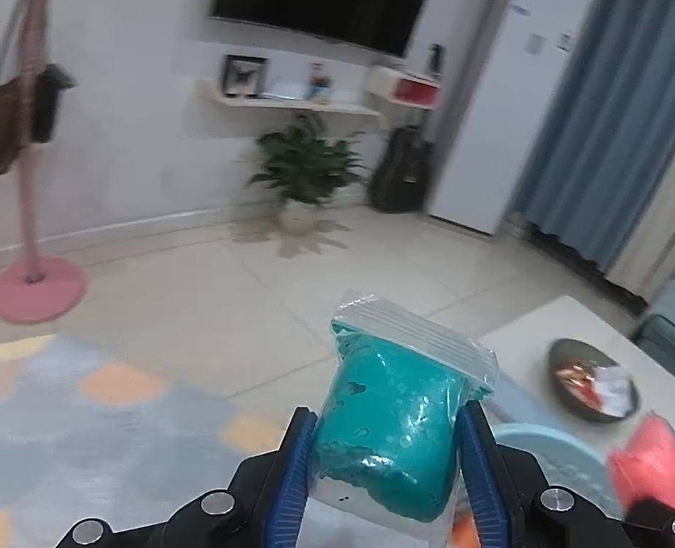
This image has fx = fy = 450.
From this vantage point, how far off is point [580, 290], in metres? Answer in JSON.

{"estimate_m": 2.421}

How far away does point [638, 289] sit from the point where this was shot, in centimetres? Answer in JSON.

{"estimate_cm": 226.1}

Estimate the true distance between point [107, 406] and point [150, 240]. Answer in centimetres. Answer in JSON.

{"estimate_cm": 161.8}

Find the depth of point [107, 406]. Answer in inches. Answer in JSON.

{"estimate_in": 8.9}

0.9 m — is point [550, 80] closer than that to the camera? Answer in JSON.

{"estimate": false}

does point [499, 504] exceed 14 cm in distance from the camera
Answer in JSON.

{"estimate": false}

